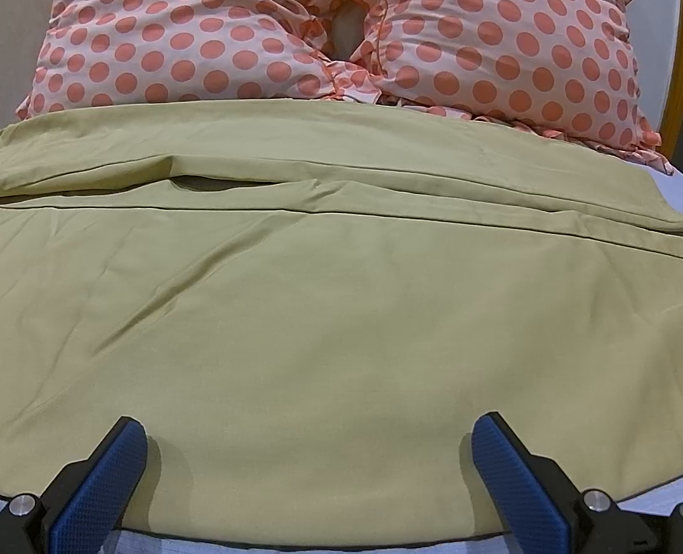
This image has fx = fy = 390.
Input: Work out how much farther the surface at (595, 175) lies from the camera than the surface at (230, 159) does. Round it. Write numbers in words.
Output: seven centimetres
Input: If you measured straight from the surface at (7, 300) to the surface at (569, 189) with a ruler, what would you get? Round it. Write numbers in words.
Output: thirty-eight centimetres
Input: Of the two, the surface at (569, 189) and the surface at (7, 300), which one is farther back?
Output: the surface at (569, 189)
